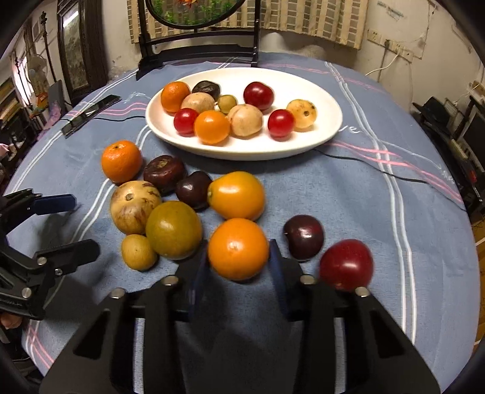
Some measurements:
### Quick one: is the round orange fruit at (238,248) under 8 centimetres wide?
yes

### Find which of the counter at (349,194) and the round orange fruit at (238,248) lies farther from the camera.
the counter

